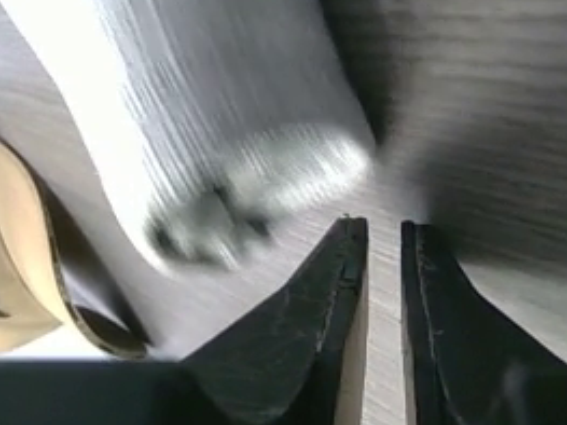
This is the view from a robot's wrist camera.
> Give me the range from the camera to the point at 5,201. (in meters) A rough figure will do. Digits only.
0.51
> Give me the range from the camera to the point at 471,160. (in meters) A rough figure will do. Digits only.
0.12
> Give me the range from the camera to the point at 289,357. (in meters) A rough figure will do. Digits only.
0.09
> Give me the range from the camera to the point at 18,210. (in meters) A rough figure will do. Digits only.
0.50
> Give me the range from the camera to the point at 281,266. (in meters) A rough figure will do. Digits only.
0.23
